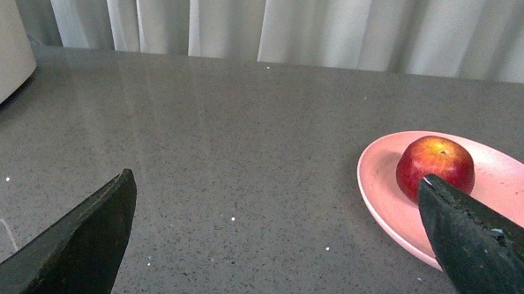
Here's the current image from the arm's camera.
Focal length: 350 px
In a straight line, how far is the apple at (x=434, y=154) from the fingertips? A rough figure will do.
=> Approximately 34 centimetres.
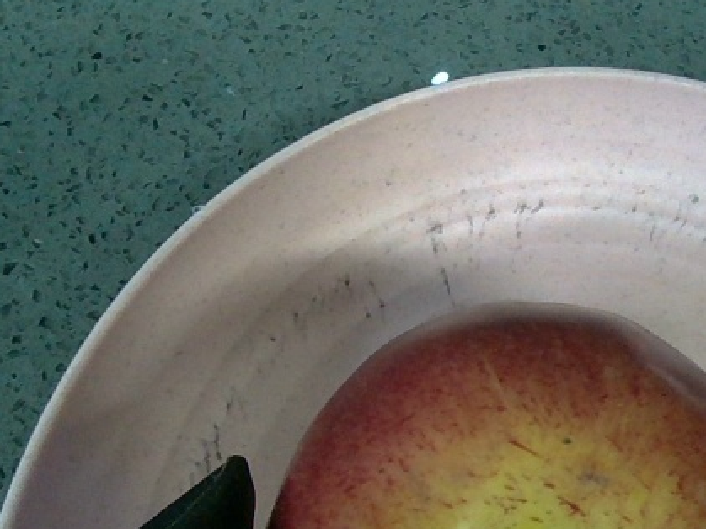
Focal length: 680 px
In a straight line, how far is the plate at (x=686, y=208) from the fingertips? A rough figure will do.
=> Approximately 9 centimetres.
